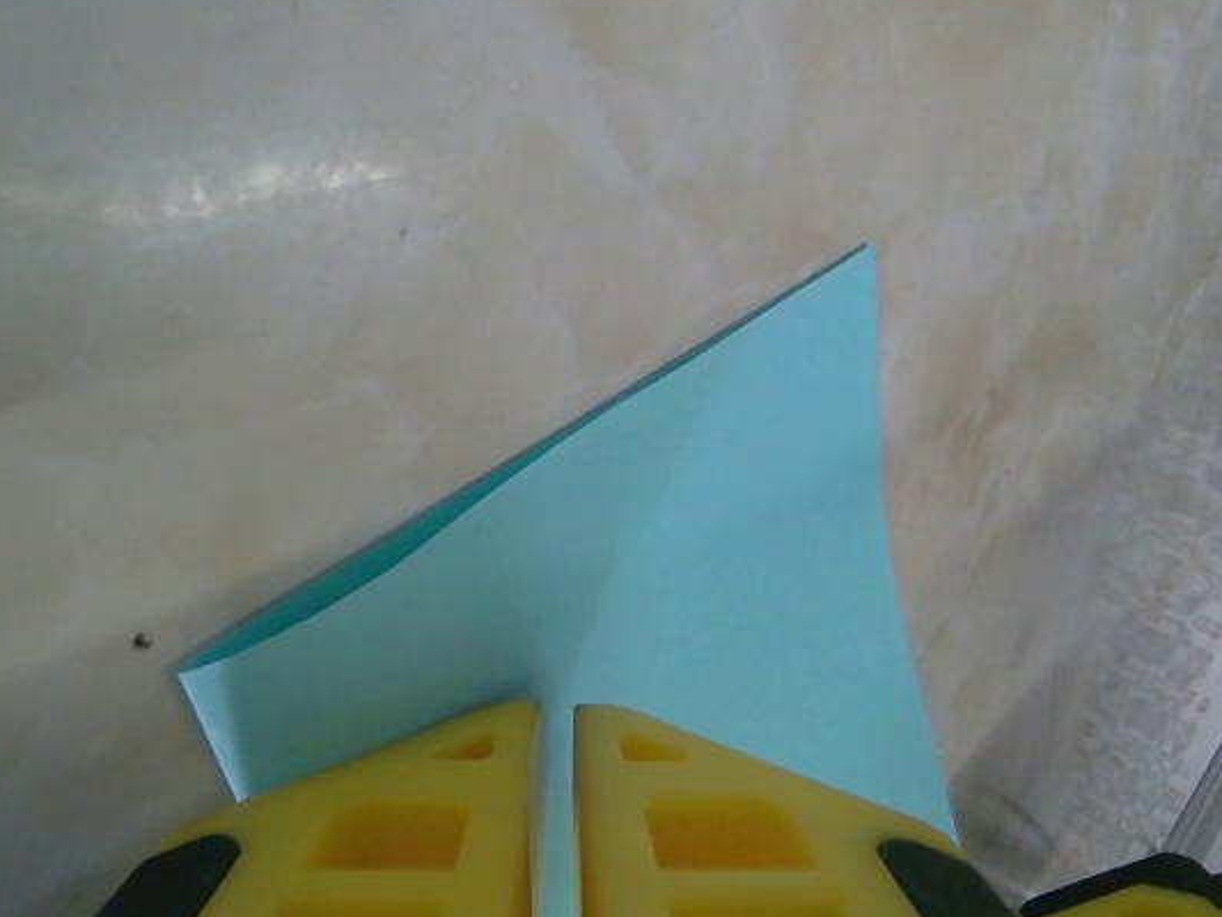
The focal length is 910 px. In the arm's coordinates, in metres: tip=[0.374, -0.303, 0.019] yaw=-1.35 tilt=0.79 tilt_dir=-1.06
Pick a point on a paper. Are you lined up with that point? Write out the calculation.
Paper: at (727, 523)
Going straight down, the gripper lands at: (540, 736)
Error right in the picture ~ 0.029 m
Error up in the picture ~ 0.017 m
Picture right, in the arm's axes = (cos(yaw), sin(yaw)) = (cos(-1.35), sin(-1.35)) = (0.219, -0.976)
Picture up, in the arm's axes = (-sin(yaw), cos(yaw)) = (0.976, 0.219)
Move = error right * picture right + error up * picture up = 0.029 * (0.219, -0.976) + 0.017 * (0.976, 0.219) = (0.023, -0.025) m
Goal = tip + move = (0.374, -0.303) + (0.023, -0.025) = (0.397, -0.328) m
Distance to move = sqrt(0.023**2 + (-0.025)**2) = 0.034 m
Lined up (within 0.02 m)? 0.034 >= 0.02, so no
